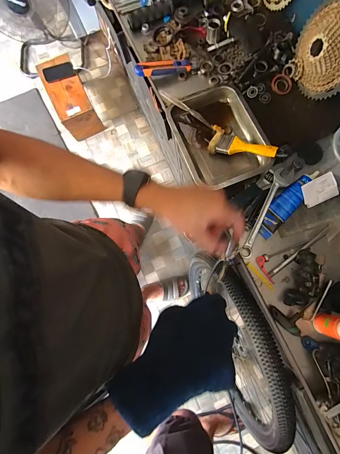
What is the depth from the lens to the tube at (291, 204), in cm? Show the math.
Edge pixels: (317, 171), (259, 233)
True size parallel to the image plane: about 19.8 cm
Size in the image = sqrt((317 - 259)^2 + (233 - 171)^2) = 85 px
Focal length: about 250 px
Depth = focal length * true size / size in the image = 250 * 19.8 / 85 = 58.2 cm
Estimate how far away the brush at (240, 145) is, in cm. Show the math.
Edge pixels: (212, 136), (274, 157)
True size parallel to the image plane: about 14.9 cm
Size in the image = sqrt((274 - 212)^2 + (157 - 136)^2) = 65 px
Depth = focal length * true size / size in the image = 250 * 14.9 / 65 = 57.3 cm
